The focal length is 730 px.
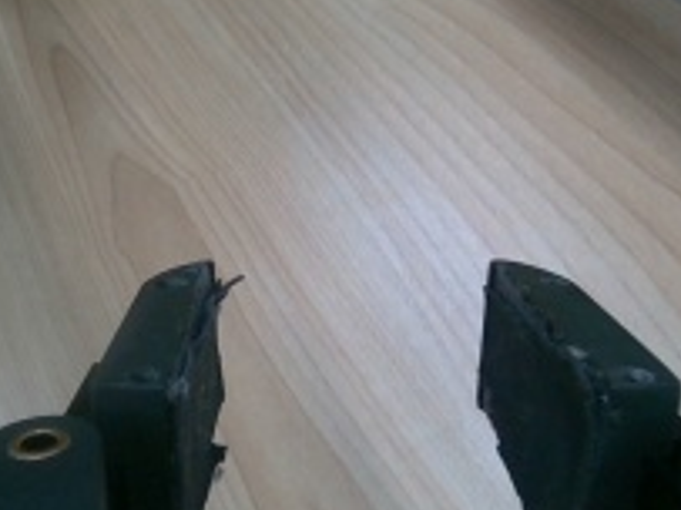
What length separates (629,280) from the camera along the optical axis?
0.623 feet

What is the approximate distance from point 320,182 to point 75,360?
0.085 metres

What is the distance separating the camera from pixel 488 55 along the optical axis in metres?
0.231

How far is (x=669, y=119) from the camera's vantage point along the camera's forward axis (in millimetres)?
212

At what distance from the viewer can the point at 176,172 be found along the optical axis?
0.728 ft

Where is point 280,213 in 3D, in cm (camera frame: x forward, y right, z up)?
(21.1, -1.8, 1.2)

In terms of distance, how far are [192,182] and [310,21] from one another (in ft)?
0.233

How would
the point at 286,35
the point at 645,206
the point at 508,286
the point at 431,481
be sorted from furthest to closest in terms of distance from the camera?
the point at 286,35
the point at 645,206
the point at 431,481
the point at 508,286

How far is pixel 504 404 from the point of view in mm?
98

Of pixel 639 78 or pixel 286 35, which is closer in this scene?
pixel 639 78

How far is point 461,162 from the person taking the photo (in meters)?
0.213

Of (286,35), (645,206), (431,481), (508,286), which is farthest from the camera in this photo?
(286,35)

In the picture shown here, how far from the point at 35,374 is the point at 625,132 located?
17.8 centimetres

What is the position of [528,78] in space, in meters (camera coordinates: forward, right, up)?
(0.225, 0.056, 0.053)

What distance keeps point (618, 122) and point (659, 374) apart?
154mm

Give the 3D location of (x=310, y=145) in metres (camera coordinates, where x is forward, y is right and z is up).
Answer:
(0.221, -0.010, 0.033)

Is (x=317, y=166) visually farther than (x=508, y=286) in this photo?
Yes

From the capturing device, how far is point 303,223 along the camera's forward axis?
0.684 ft

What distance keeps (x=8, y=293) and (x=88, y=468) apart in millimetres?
163

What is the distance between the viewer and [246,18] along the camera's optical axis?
0.821 ft

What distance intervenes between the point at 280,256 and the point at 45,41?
0.128m

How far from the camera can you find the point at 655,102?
0.216 metres

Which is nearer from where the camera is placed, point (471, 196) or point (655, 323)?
point (655, 323)
